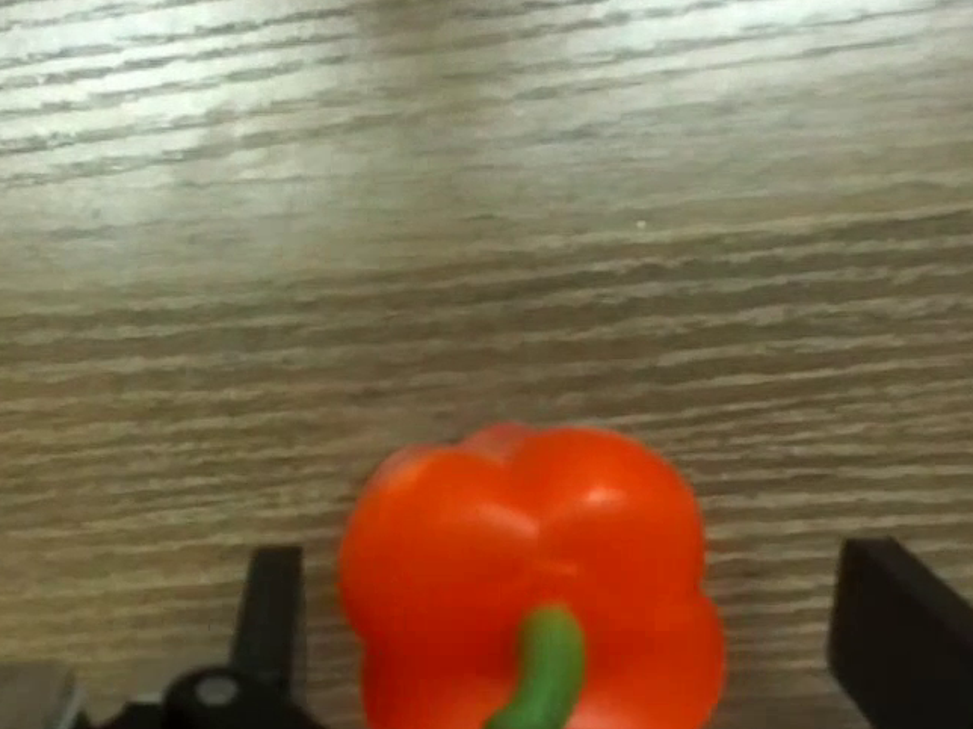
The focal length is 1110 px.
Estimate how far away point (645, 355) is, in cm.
19.1
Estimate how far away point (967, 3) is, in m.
0.185
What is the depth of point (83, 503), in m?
0.194
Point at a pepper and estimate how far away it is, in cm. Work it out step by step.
Location: (531, 612)
Endpoints: (365, 647), (703, 573)
Size in pixels = sqrt((703 - 365)^2 + (647 - 573)^2) = 346 px
True size: about 4.7 cm
Depth = focal length * true size / size in pixels = 1110 * 4.7 / 346 = 15.1 cm
